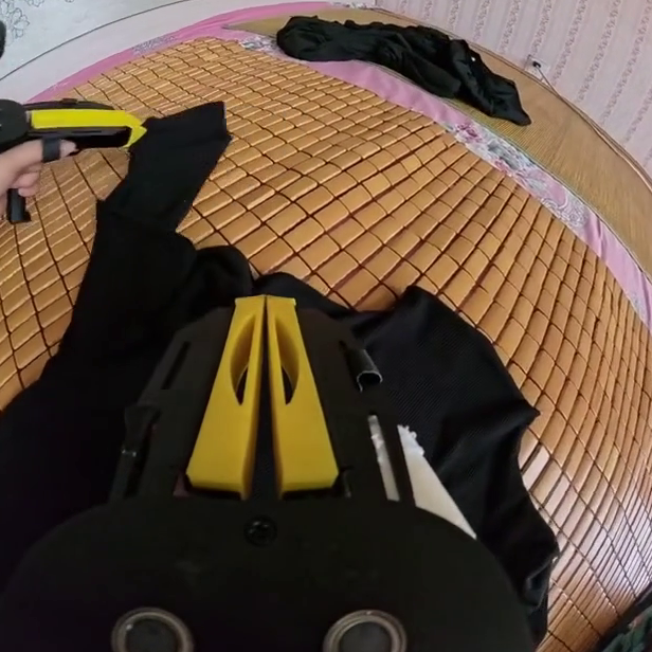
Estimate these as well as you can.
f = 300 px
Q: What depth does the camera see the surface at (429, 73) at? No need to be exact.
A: It's about 497mm away.
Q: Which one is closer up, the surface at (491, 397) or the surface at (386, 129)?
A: That's the surface at (491, 397).
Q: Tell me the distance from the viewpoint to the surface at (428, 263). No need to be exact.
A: The depth is 319mm.
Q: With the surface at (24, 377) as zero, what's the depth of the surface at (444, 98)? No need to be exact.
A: The gap is 330mm.
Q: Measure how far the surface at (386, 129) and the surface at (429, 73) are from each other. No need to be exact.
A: Straight line: 294mm.
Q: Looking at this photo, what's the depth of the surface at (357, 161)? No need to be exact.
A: Roughly 358mm from the viewpoint.
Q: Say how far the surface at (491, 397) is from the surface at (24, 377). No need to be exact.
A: Straight line: 449mm.
